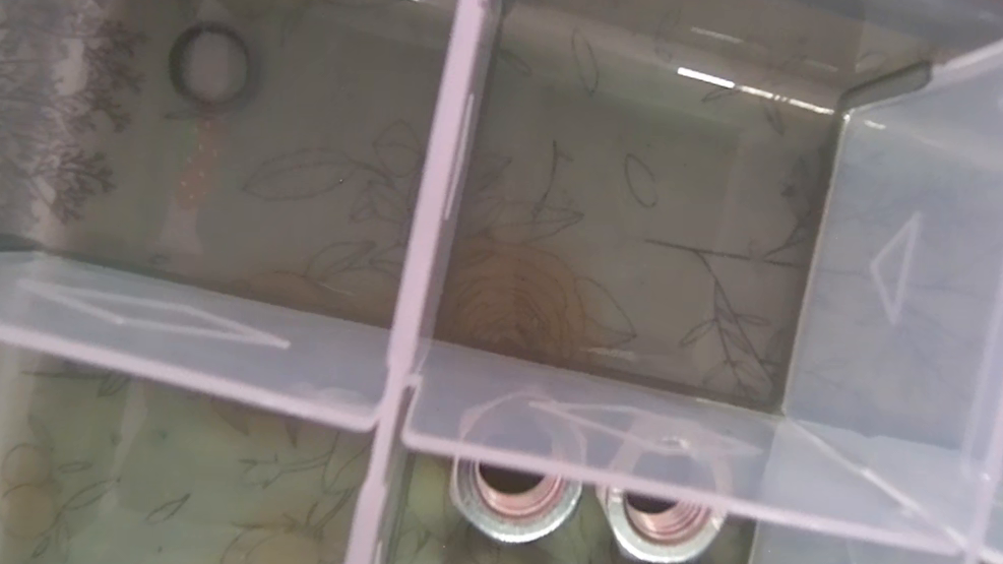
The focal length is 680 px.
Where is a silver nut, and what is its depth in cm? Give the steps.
Location: (507, 501)
Opposite edges: (450, 495), (569, 516)
Size in pixels = sqrt((569 - 450)^2 + (516 - 495)^2) = 121 px
True size: about 2.1 cm
Distance from the camera = focal length * true size / size in pixels = 680 * 2.1 / 121 = 11.8 cm
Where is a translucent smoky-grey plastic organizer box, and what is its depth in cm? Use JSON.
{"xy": [317, 149], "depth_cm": 12.8}
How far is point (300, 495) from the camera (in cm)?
13.0
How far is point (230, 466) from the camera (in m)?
0.129
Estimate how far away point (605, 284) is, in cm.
13.5
